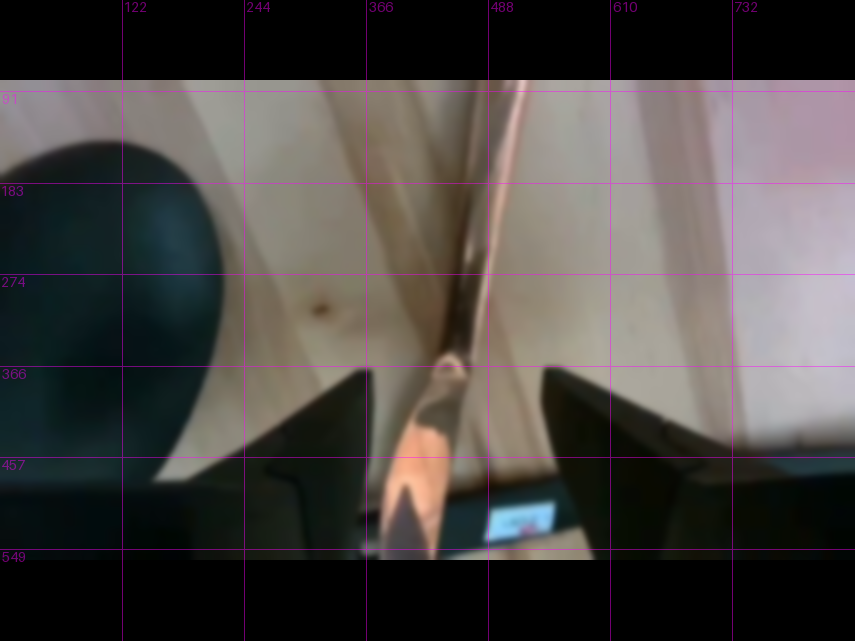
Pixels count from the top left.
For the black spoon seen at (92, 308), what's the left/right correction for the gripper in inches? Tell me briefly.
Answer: 3.4 inches left or so.
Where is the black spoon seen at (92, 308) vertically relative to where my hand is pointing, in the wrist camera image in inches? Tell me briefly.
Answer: Around 0.9 inches up, I think.
